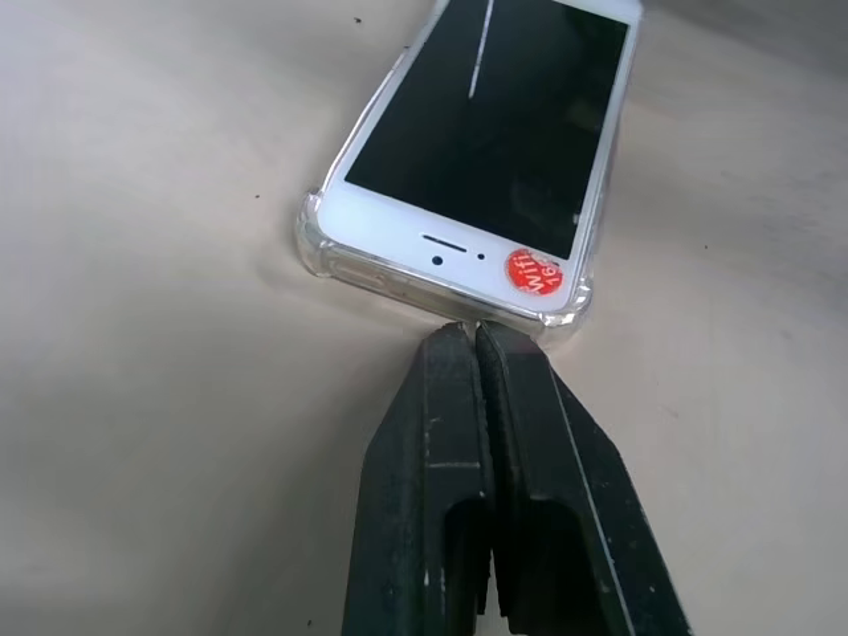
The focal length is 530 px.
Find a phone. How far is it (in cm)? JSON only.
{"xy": [457, 204], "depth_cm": 11.2}
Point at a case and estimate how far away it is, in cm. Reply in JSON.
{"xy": [327, 259], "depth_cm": 10.6}
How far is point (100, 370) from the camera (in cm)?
9.4
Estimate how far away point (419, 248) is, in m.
0.107
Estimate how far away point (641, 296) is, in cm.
12.1
